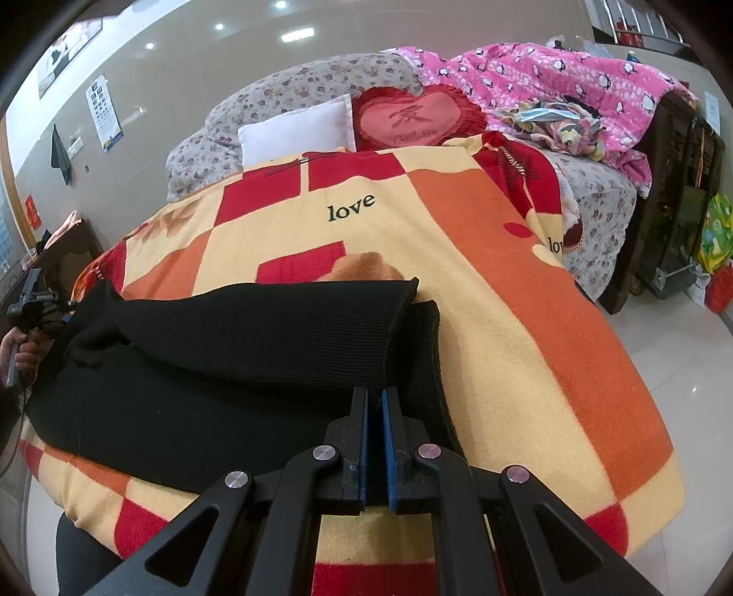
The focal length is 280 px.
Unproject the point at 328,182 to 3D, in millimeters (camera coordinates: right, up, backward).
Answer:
(-50, 177, -316)

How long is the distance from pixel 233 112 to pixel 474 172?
1012 mm

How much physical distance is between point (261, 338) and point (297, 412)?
1.76 inches

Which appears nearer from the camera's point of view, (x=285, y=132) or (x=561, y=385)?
(x=561, y=385)

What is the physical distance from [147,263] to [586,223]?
876 mm

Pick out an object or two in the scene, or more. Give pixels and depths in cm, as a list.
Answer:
- black pants [228,366]: 14.4 cm
- patterned blanket [527,321]: 14.3 cm

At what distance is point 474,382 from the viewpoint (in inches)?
5.19

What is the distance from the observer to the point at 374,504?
103 mm

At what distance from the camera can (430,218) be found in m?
0.24

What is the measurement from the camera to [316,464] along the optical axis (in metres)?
0.07

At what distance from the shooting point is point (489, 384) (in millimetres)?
128

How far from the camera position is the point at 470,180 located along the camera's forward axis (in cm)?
28.7

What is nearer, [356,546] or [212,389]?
[356,546]

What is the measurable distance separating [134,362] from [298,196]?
0.26m

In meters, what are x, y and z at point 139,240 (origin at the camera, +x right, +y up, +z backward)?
(-0.425, 0.157, -0.380)

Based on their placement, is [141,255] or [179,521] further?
[141,255]

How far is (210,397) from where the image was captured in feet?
0.48

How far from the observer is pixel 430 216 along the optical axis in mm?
246
